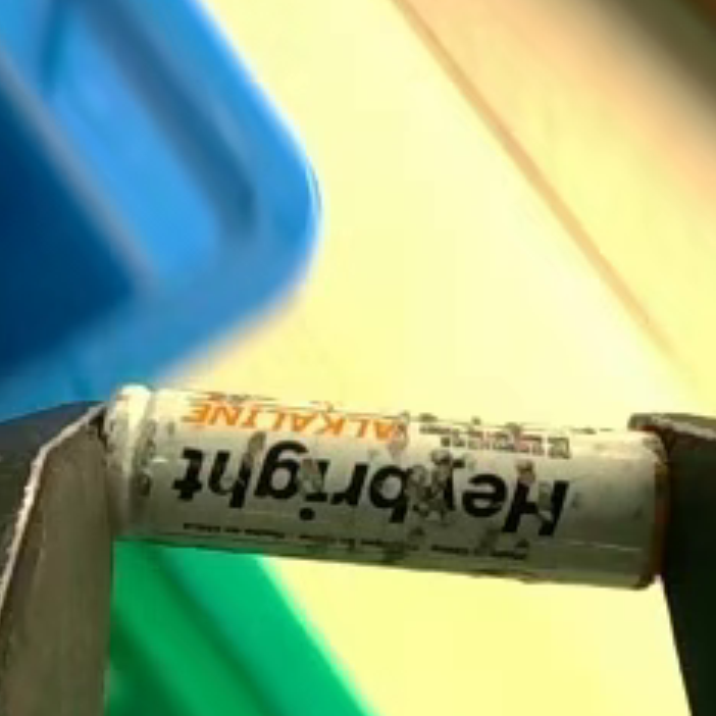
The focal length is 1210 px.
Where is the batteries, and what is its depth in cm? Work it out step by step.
Location: (384, 484)
Opposite edges: (109, 462), (666, 513)
Apparent size = √((666 - 109)² + (513 - 462)²) = 559 px
True size ≈ 4.7 cm
Distance from the camera = focal length · true size / apparent size = 1210 · 4.7 / 559 = 10.2 cm
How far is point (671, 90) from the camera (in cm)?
25.2
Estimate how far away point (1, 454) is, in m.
0.087
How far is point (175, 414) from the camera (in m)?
0.103
